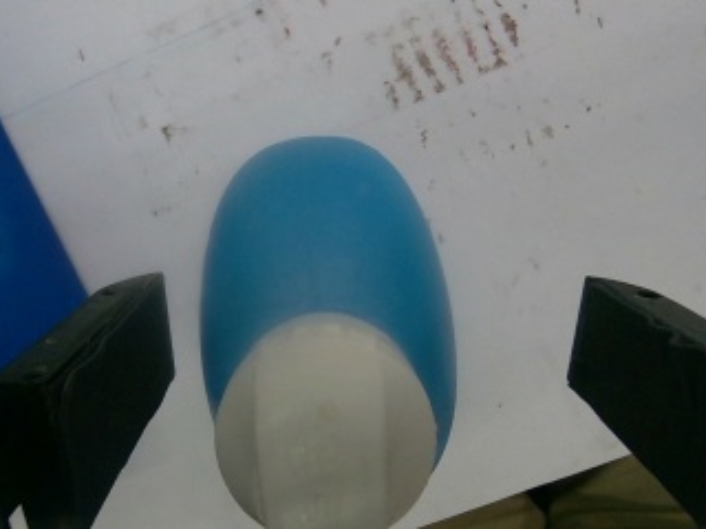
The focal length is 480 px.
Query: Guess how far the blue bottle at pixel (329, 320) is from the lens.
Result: approximately 75 mm
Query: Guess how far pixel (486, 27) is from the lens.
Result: approximately 243 mm
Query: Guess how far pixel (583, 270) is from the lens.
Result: approximately 262 mm
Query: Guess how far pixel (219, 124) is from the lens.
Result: approximately 243 mm
